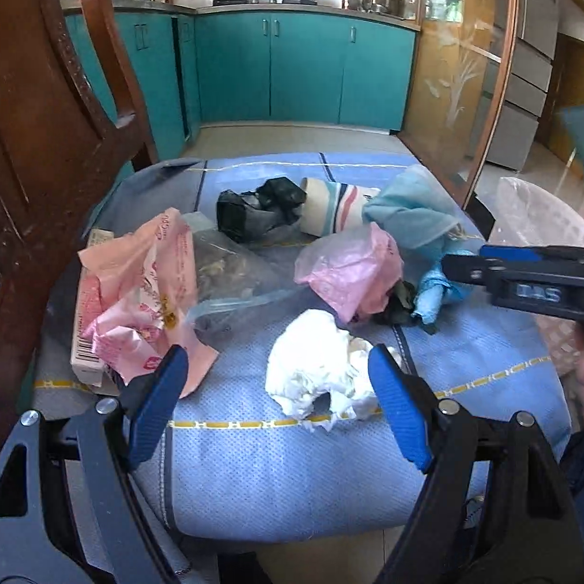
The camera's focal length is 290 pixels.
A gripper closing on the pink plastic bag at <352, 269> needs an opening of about 2.4 inches.
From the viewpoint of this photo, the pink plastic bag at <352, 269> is 6.4 inches away.
